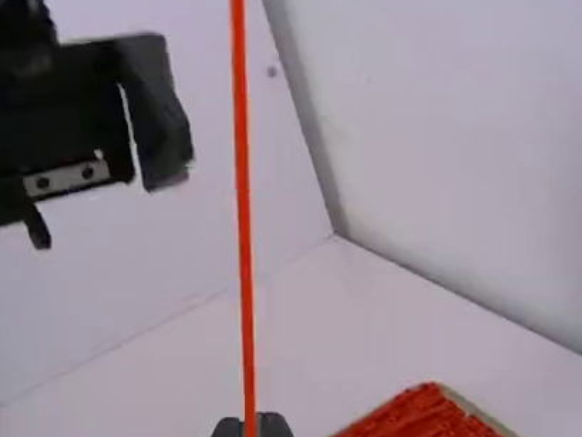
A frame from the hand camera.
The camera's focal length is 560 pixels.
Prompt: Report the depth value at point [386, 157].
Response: It's 31.3 inches away.

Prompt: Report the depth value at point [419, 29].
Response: It's 24.8 inches away.

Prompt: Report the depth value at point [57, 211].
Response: It's 30.9 inches away.

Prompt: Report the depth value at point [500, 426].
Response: It's 20.1 inches away.

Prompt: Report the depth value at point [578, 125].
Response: It's 19.8 inches away.

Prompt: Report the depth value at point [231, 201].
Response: It's 35.4 inches away.

